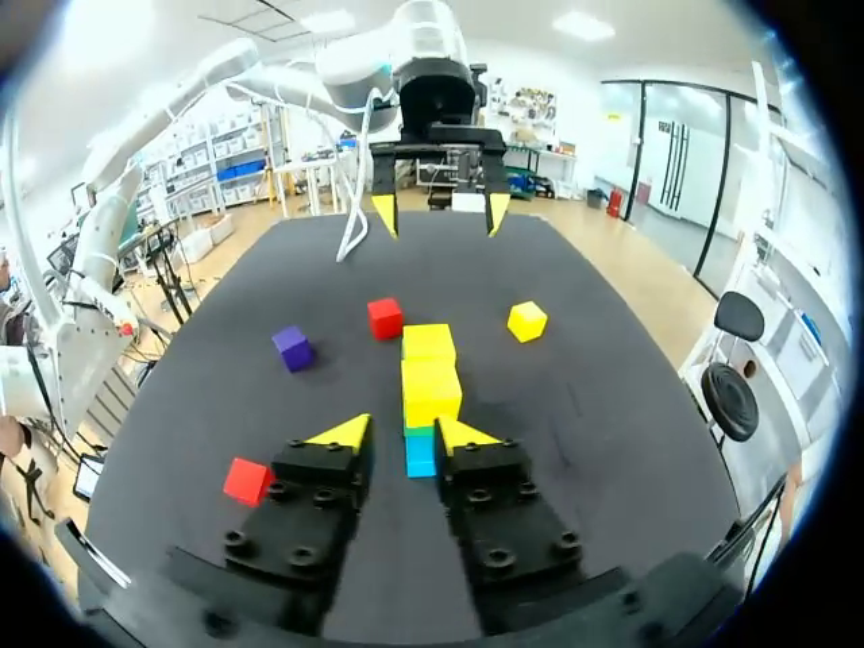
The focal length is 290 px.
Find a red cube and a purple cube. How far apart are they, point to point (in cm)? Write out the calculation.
Red cube: at (385, 313), depth ≈ 29.8 cm
Purple cube: at (294, 350), depth ≈ 26.1 cm
Offset across the image ≈ 9.4 cm
Depth offset = 29.8 − 26.1 = 3.7 cm
Straight-line distance = √(offset across the image² + depth offset²) = √(9.4² + 3.7²) = 10.1 cm
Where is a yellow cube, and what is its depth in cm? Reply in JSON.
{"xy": [527, 323], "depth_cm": 28.9}
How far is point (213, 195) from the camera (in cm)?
316.9
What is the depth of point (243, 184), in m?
3.553
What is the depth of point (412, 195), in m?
3.516
